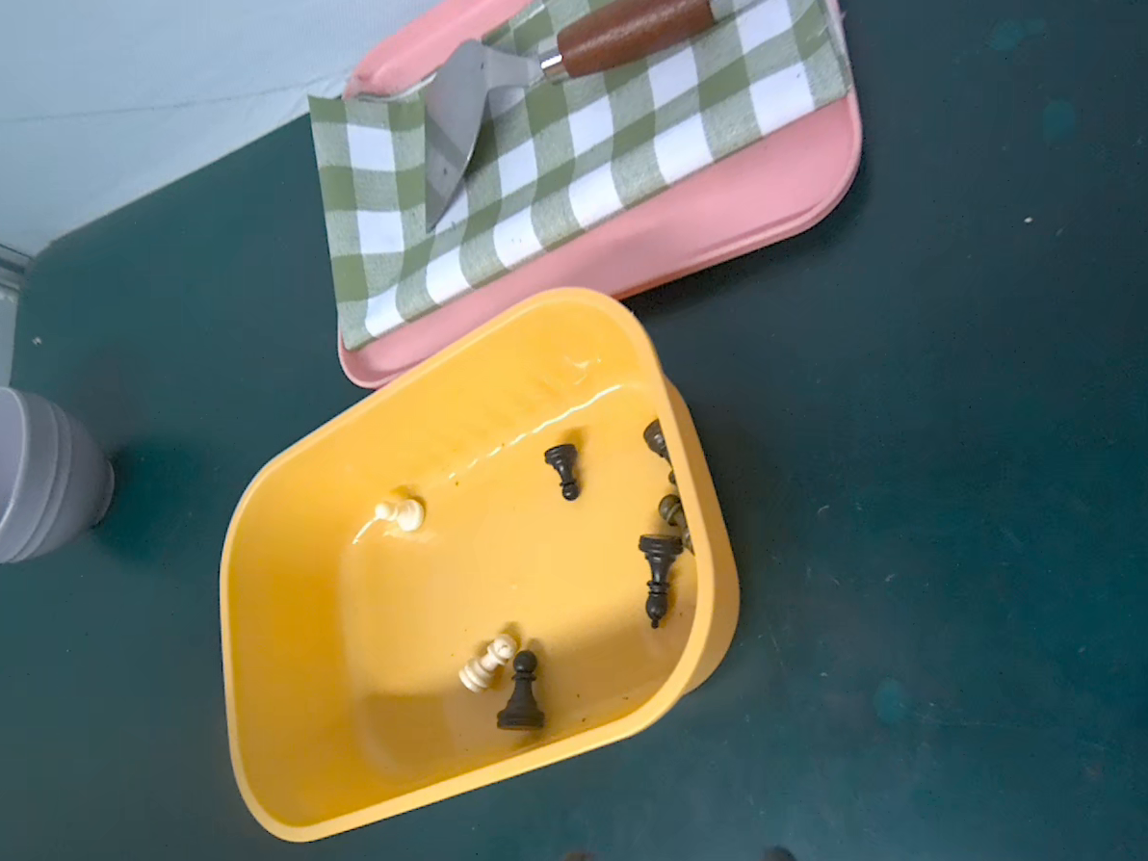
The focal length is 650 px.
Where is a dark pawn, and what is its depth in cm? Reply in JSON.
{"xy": [659, 549], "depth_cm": 27.8}
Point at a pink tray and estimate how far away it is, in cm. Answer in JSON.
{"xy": [762, 195], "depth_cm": 29.7}
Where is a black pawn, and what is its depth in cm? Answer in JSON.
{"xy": [524, 714], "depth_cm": 29.3}
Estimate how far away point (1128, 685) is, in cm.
21.7
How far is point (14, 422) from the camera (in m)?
0.47
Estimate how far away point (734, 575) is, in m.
0.26
